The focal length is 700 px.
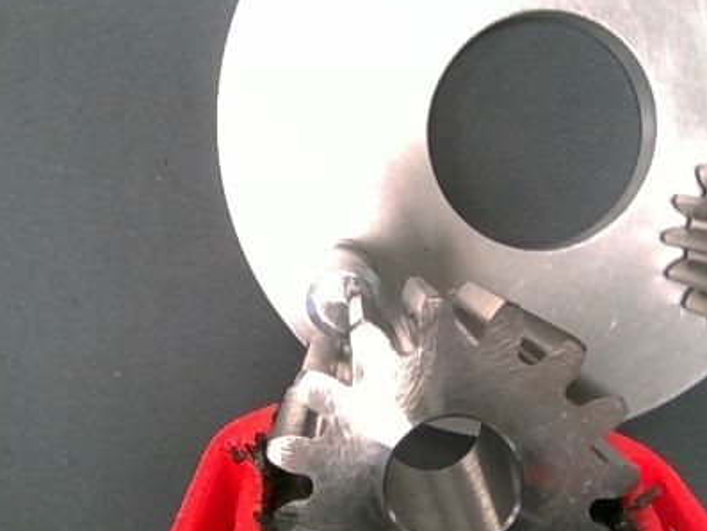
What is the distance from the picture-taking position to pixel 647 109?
0.16 m

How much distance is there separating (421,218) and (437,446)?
0.05 metres

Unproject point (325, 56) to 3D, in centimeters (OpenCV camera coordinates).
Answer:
(-0.6, -4.3, 14.4)

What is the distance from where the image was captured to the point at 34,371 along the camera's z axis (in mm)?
158

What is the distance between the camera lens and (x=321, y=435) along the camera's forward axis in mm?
76

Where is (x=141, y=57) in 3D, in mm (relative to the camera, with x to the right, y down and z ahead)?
(-45, -44, 148)

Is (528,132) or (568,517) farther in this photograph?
(528,132)

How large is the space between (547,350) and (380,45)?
0.09 metres

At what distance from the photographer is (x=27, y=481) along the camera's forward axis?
0.16 meters

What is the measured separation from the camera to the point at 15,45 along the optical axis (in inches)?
5.77

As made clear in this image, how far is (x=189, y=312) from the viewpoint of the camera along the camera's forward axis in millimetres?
158

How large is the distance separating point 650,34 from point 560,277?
0.185ft

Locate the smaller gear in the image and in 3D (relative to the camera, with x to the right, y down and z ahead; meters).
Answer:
(446, 483), at (0.012, 0.027, 0.087)

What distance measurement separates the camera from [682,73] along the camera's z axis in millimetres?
152

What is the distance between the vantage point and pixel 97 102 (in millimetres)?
149

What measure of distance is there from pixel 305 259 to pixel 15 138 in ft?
0.22

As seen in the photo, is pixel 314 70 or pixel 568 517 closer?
pixel 568 517
